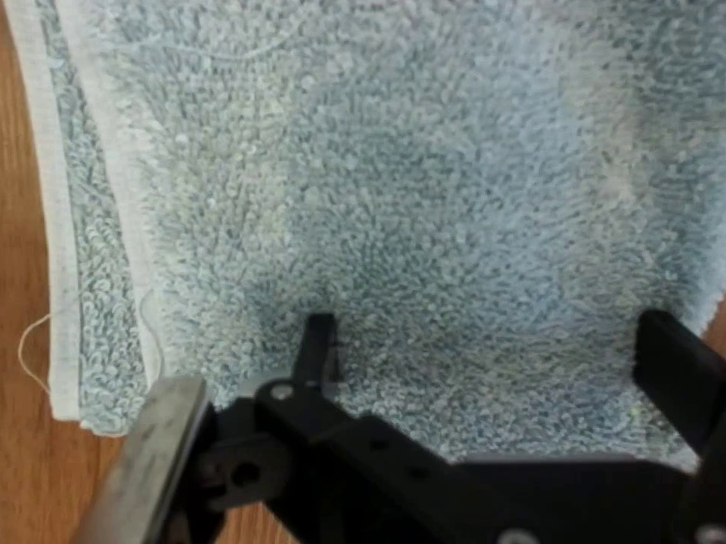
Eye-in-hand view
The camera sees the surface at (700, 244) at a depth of 14.7 centimetres.
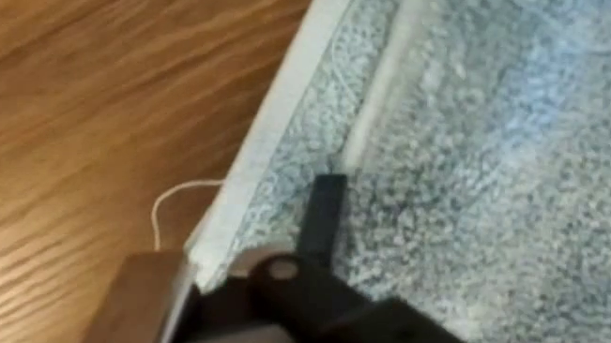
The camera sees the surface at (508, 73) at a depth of 14.1 centimetres.
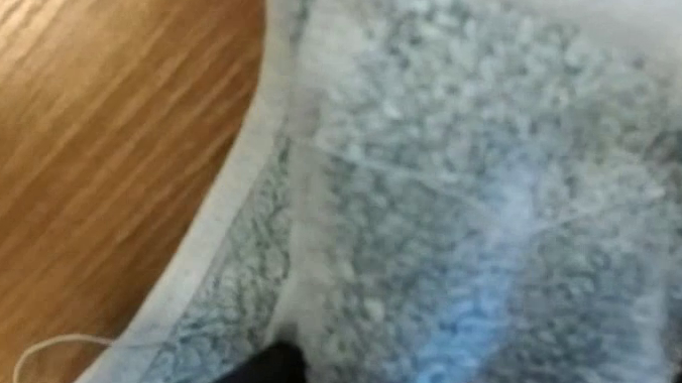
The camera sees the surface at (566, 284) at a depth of 13.1 centimetres.
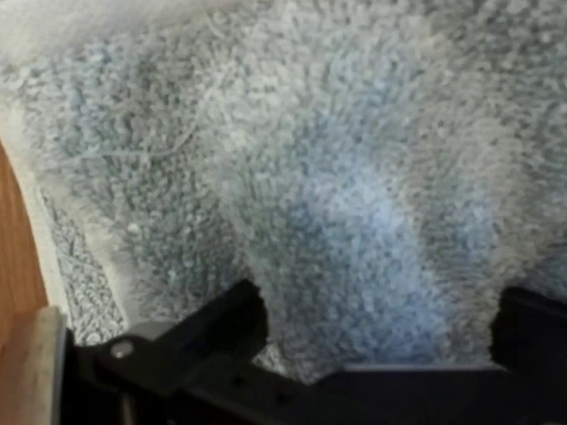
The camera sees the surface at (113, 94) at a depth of 12.6 centimetres.
